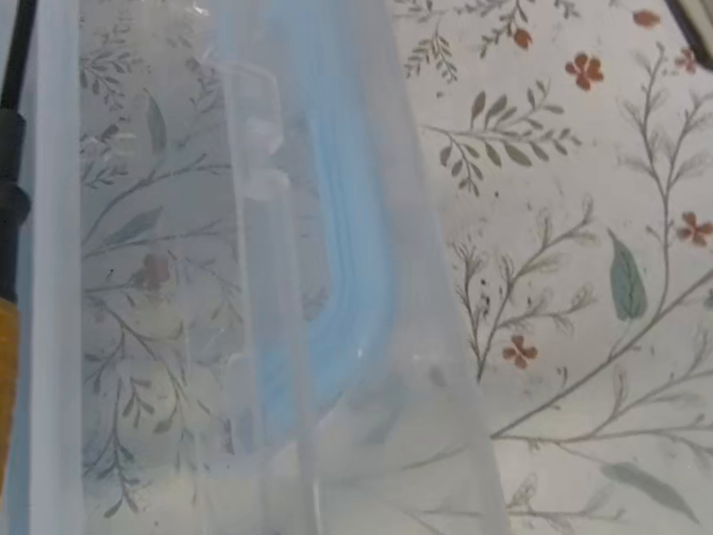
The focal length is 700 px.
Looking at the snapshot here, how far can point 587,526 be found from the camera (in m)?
0.266

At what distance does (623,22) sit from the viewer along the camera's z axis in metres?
0.323

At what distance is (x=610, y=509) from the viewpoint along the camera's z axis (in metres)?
0.267

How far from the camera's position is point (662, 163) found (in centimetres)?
30.3

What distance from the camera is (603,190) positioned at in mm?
300

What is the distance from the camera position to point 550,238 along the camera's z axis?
29.6cm

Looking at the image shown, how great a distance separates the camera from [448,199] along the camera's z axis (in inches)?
11.89

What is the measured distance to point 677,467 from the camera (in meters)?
0.270

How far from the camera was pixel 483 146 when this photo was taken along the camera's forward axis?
0.308 metres
